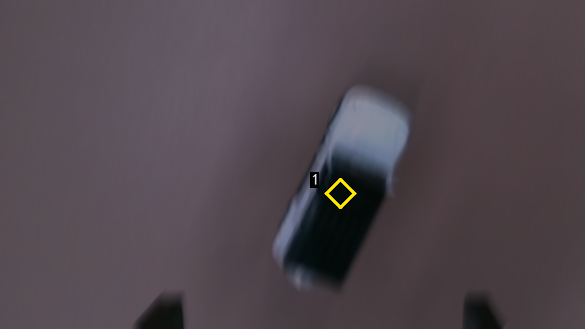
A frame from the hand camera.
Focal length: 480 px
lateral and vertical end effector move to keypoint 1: Right by 0.0 inches / up by 0.4 inches.
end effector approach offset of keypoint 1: 5.3 inches.
